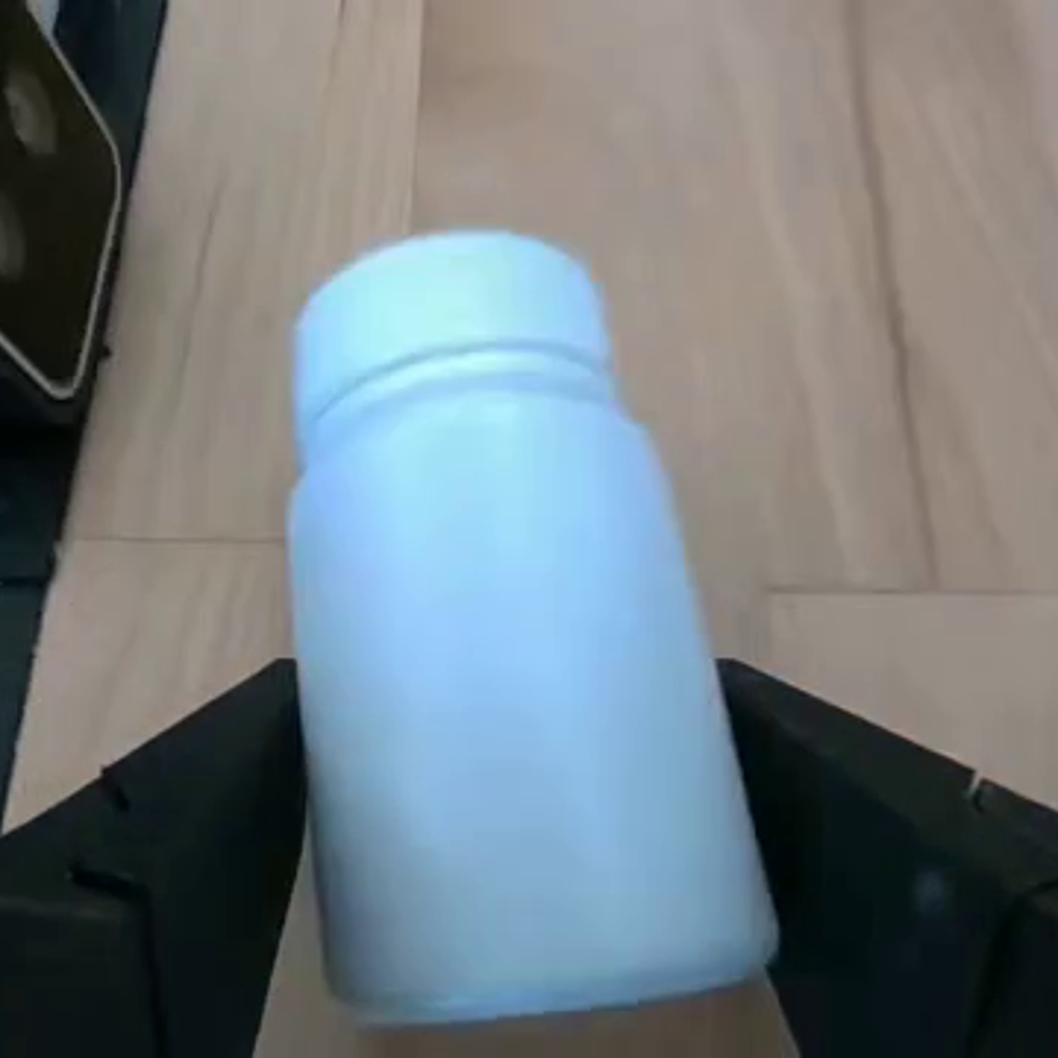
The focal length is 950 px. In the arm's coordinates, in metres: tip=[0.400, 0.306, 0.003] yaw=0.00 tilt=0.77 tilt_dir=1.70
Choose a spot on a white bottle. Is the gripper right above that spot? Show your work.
White bottle: pixel (542, 883)
Going straight down, the gripper lands at: (498, 694)
Offset right in the image ~ 0.003 m
Offset up in the image ~ -0.021 m
Image right, in the arm's axes = (cos(yaw), sin(yaw)) = (cos(0.00), sin(0.00)) = (1.000, 0.000)
Image up, in the arm's axes = (-sin(yaw), cos(yaw)) = (0.000, 1.000)
Move = offset right * image right + offset up * image up = 0.003 * (1.000, 0.000) + (-0.021) * (0.000, 1.000) = (0.003, -0.021) m
Target = tip + move = (0.400, 0.306) + (0.003, -0.021) = (0.403, 0.285) m
Length of the move = sqrt(0.003**2 + (-0.021)**2) = 0.021 m
Lined up (within 0.02 m)? 0.021 >= 0.02, so no
